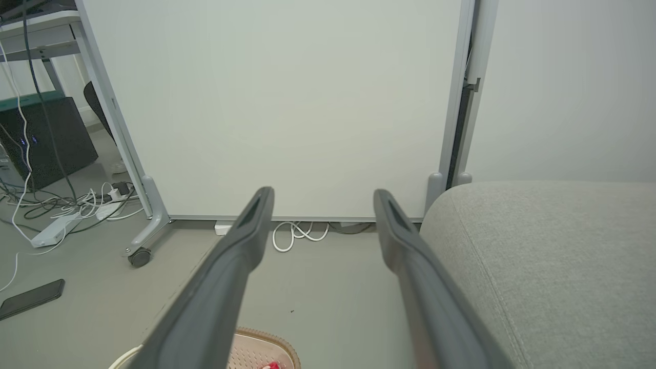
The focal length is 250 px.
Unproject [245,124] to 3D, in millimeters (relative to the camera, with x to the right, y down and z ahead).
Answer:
(-235, -172, 737)

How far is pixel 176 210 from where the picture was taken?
0.925 meters

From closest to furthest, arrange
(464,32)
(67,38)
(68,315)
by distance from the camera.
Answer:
(464,32) < (68,315) < (67,38)

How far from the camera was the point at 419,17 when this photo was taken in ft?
1.848

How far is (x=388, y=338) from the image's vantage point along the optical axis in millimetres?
565

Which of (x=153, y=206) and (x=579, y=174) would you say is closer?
(x=579, y=174)

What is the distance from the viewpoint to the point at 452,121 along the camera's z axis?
666 mm

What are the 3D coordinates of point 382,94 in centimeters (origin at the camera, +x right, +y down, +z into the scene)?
(14.9, -23.2, 65.3)

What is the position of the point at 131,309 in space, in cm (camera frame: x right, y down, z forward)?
(-53.1, 34.7, 67.0)

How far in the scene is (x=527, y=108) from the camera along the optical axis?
24.44 inches

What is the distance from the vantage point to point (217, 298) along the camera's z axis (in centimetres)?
6.3

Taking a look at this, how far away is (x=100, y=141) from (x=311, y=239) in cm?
253.6

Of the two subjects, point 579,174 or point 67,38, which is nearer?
point 579,174

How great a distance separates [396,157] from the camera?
28.72 inches

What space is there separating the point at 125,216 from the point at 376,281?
3.675ft

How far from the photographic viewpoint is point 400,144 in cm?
71.1

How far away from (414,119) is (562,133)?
15.38 inches

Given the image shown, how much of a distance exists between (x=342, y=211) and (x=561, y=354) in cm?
66.3

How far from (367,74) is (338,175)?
0.976 ft

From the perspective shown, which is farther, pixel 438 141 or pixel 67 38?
pixel 67 38

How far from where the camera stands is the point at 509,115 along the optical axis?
0.635 meters

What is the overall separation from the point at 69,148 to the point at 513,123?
2433 mm

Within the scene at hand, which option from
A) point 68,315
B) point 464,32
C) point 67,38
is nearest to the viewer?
point 464,32
